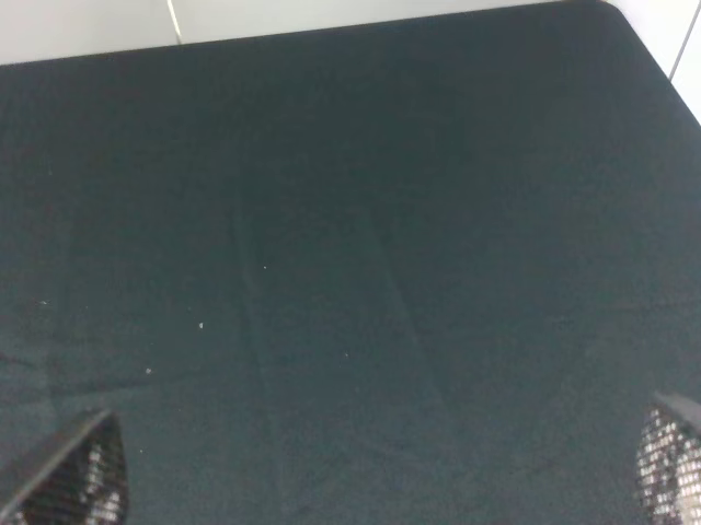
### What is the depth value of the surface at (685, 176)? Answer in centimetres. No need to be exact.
51 centimetres or so.

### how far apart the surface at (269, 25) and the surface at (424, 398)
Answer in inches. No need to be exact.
About 16 inches.

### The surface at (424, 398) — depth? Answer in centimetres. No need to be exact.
About 40 centimetres.

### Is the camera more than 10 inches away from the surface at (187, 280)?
yes

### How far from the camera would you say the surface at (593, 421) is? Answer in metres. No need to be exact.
Close to 0.39 metres.

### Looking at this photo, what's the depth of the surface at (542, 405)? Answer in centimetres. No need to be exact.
The camera is 40 centimetres from the surface at (542, 405).

